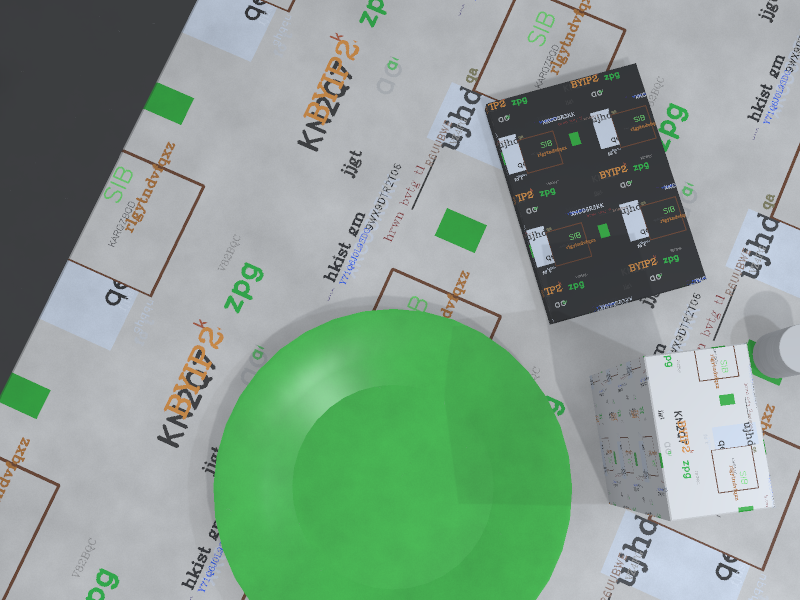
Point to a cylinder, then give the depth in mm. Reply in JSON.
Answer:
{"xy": [778, 353], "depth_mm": 713}

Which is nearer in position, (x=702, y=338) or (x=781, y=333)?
(x=781, y=333)

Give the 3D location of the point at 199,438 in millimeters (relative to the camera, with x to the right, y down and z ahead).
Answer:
(-147, 102, 756)

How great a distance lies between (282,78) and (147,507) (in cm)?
33.9

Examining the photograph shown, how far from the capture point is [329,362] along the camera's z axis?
75.0cm

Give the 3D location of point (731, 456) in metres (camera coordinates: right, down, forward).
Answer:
(0.188, 0.089, 0.582)

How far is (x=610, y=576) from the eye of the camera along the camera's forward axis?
74.2cm

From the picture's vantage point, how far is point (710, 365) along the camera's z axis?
58.9cm

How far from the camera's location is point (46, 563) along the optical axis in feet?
2.441

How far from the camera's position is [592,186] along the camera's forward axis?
2.517ft

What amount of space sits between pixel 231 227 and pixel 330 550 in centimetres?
25.1

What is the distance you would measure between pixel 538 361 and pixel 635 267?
0.326 ft

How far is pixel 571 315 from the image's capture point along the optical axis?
754mm

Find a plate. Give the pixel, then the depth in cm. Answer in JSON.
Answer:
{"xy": [392, 468], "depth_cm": 74.9}

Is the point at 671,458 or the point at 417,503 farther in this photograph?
the point at 417,503

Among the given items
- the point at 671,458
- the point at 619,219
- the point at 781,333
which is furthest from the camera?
the point at 619,219

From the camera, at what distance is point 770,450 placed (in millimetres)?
755

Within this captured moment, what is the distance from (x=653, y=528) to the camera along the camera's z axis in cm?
74.7

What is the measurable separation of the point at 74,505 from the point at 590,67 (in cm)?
50.9
